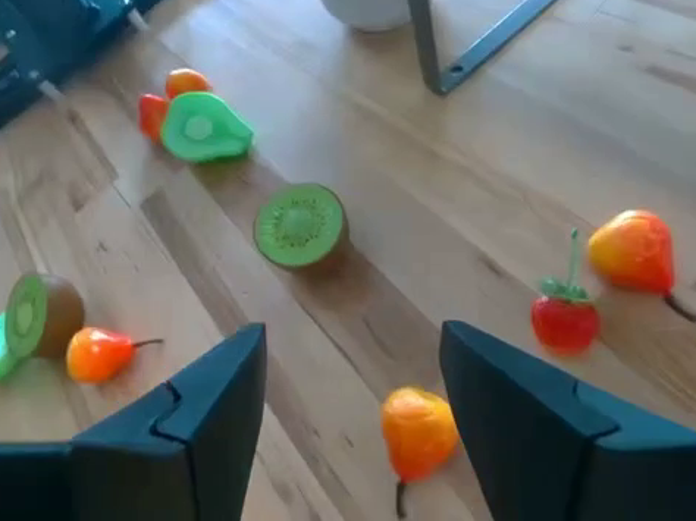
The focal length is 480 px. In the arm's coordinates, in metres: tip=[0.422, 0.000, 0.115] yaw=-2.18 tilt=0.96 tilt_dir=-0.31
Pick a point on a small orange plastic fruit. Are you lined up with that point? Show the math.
Small orange plastic fruit: at (419, 430)
Spot straight below the gripper: (440, 420)
Gap right in the picture ≈ -0.009 m
Gap up in the picture ≈ -0.004 m
Picture right, in the arm's axes = (cos(yaw), sin(yaw)) = (cos(-2.18), sin(-2.18)) = (-0.572, -0.820)
Picture up, in the arm's axes = (-sin(yaw), cos(yaw)) = (0.820, -0.572)
Move = gap right * picture right + gap up * picture up = -0.009 * (-0.572, -0.820) + (-0.004) * (0.820, -0.572) = (0.002, 0.010) m
Goal = tip + move = (0.422, 0.000) + (0.002, 0.010) = (0.424, 0.010) m
Length of the move = sqrt(0.002^2 + 0.010^2) = 0.010 m
Lined up (within 0.02 m)? 0.010 < 0.02, so yes
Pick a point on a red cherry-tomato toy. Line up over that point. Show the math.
Red cherry-tomato toy: at (566, 319)
Spot straight below the gripper: (440, 420)
Gap right in the picture ≈ 0.055 m
Gap up in the picture ≈ 0.038 m
Picture right, in the arm's axes = (cos(yaw), sin(yaw)) = (cos(-2.18), sin(-2.18)) = (-0.572, -0.820)
Picture up, in the arm's axes = (-sin(yaw), cos(yaw)) = (0.820, -0.572)
Move = gap right * picture right + gap up * picture up = 0.055 * (-0.572, -0.820) + 0.038 * (0.820, -0.572) = (0.000, -0.067) m
Goal = tip + move = (0.422, 0.000) + (0.000, -0.067) = (0.422, -0.067) m
Length of the move = sqrt(0.000^2 + (-0.067)^2) = 0.067 m
Already lined up (within 0.02 m)? 0.067 >= 0.02, so no
